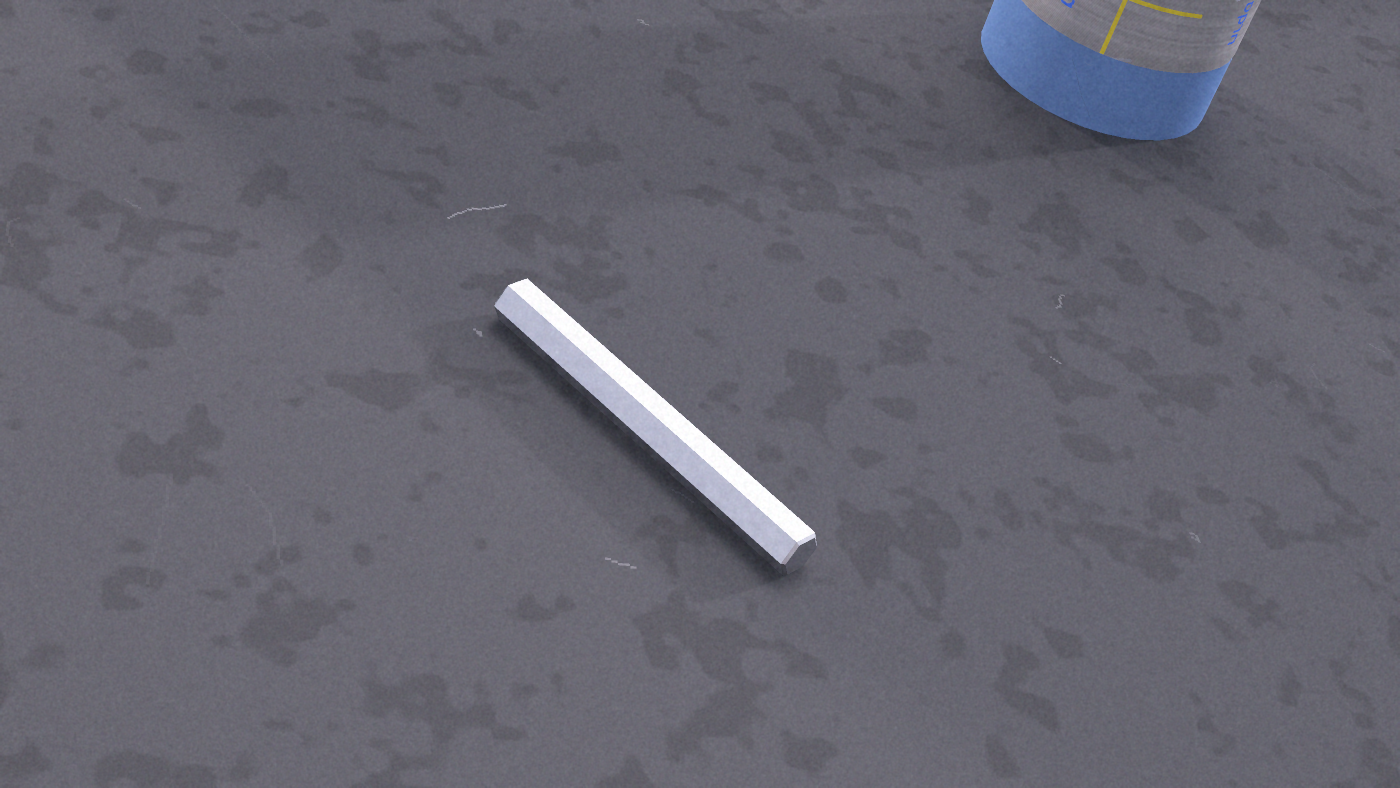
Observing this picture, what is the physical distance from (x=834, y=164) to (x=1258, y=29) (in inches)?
5.26

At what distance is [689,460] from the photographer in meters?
0.29

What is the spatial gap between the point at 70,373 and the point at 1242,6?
0.727 feet

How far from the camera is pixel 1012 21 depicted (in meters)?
0.40

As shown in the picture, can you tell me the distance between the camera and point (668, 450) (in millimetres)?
291

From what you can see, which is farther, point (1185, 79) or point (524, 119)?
point (1185, 79)

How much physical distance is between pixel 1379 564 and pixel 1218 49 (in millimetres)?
115

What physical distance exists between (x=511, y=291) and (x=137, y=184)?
0.186 ft

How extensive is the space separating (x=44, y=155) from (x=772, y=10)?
14.7 cm

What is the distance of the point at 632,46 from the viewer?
1.243 feet

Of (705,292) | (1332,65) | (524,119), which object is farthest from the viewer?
(1332,65)

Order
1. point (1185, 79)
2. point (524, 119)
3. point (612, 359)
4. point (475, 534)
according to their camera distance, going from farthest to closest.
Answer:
point (1185, 79)
point (524, 119)
point (612, 359)
point (475, 534)

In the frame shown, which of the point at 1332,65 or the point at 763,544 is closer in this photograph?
the point at 763,544

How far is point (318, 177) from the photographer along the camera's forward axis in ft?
1.06

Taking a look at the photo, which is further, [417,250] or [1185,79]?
[1185,79]

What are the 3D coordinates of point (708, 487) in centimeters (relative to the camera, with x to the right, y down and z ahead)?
(0.1, 1.2, 28.7)

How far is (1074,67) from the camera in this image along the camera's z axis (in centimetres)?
39.5

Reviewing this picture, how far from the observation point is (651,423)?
0.959 ft

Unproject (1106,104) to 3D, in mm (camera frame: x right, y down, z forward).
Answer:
(75, -53, 397)

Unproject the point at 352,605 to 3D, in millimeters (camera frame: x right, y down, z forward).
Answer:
(-42, 25, 260)

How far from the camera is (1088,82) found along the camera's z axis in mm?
395

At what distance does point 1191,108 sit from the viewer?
403mm
